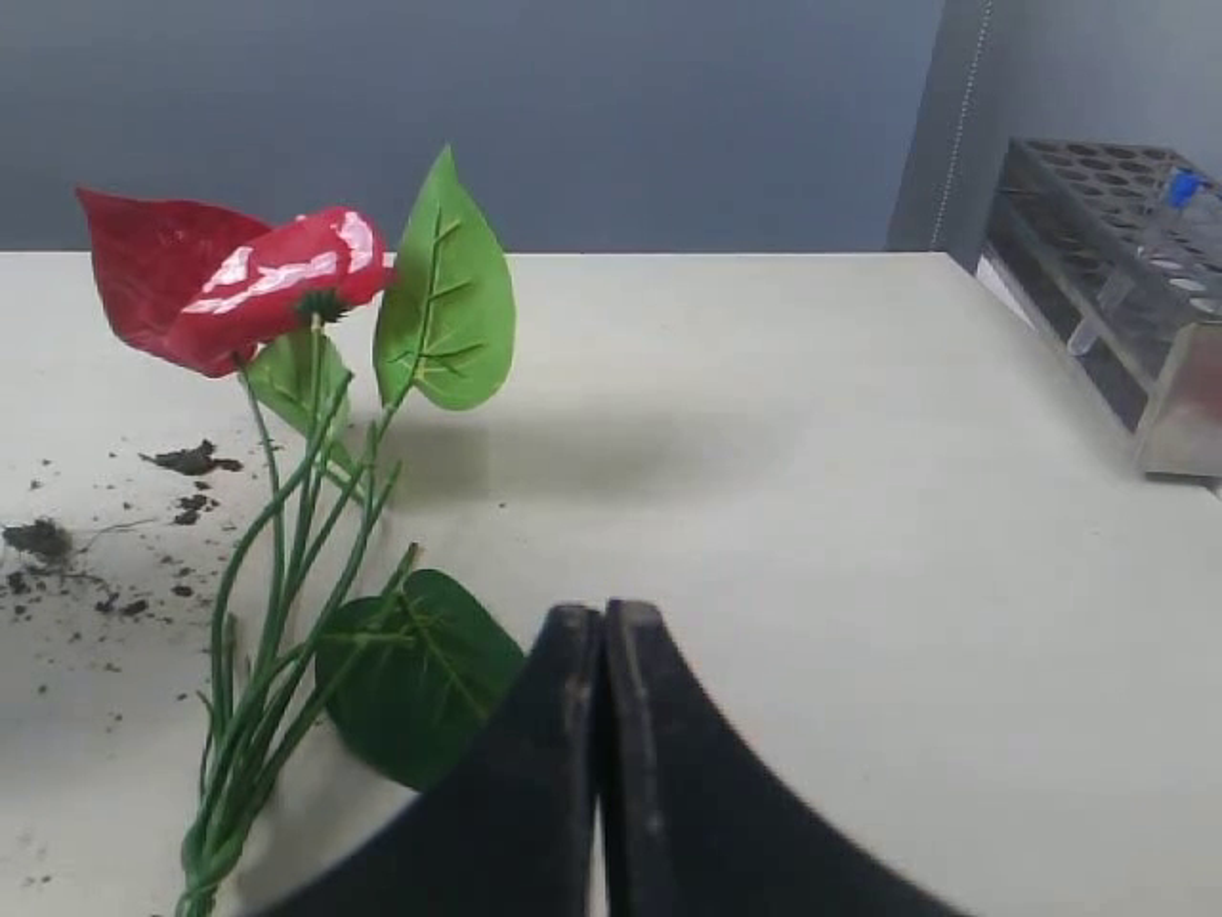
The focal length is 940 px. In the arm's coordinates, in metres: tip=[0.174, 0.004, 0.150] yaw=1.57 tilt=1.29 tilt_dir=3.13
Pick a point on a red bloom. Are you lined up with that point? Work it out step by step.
Red bloom: at (201, 281)
Going straight down, the gripper lands: below the picture
Error right in the picture ≈ -0.185 m
Error up in the picture ≈ 0.324 m
Picture right, in the arm's axes = (cos(yaw), sin(yaw)) = (cos(1.57), sin(1.57)) = (0.001, 1.000)
Picture up, in the arm's axes = (-sin(yaw), cos(yaw)) = (-1.000, 0.001)
Move = error right * picture right + error up * picture up = -0.185 * (0.001, 1.000) + 0.324 * (-1.000, 0.001) = (-0.324, -0.185) m
Goal = tip + move = (0.174, 0.004) + (-0.324, -0.185) = (-0.150, -0.181) m
Distance to move = sqrt((-0.324)^2 + (-0.185)^2) = 0.373 m
Lined up (within 0.02 m)? 0.373 >= 0.02, so no
